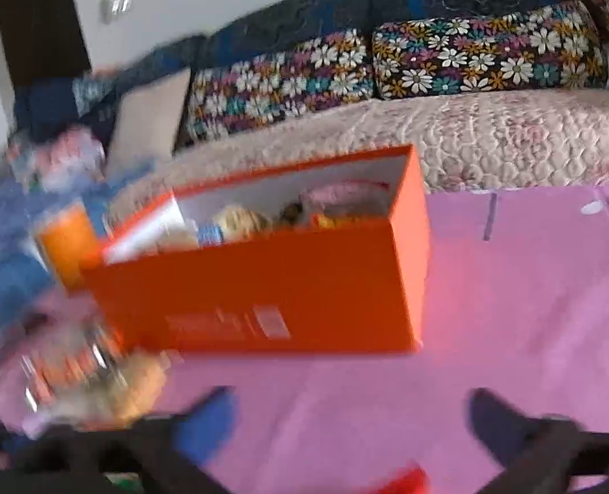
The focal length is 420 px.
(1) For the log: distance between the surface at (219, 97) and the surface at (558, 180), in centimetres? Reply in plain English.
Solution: They're about 121.6 centimeters apart.
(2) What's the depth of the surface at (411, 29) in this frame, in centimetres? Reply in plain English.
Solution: 128.0 centimeters from the camera.
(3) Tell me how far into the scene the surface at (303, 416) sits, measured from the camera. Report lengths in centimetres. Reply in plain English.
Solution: I'd say 25.8 centimeters.
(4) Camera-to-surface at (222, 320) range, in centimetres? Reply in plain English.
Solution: Roughly 31.6 centimeters from the viewpoint.
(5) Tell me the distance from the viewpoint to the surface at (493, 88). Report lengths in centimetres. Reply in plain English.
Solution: I'd estimate 110.7 centimeters.
